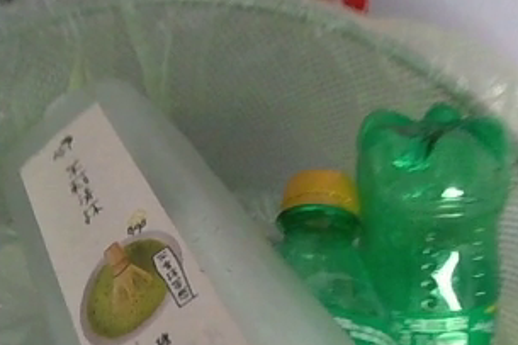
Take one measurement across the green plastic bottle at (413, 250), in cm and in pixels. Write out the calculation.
Physical span ≈ 4.7 cm
Opposite edges: (366, 255), (496, 242)
Apparent span = √((496 − 366)² + (255 − 242)²) = 131 px
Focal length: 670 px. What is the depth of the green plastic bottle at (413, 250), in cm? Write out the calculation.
Depth = focal length × physical span ÷ apparent span = 670 × 4.7 ÷ 131 = 24.0 cm
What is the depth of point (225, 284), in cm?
14.5
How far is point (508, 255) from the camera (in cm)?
27.5
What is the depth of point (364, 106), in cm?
29.0
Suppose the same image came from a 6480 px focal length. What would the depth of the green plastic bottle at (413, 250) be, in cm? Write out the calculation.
Depth = focal length × physical span ÷ apparent span = 6480 × 4.7 ÷ 131 = 232.5 cm
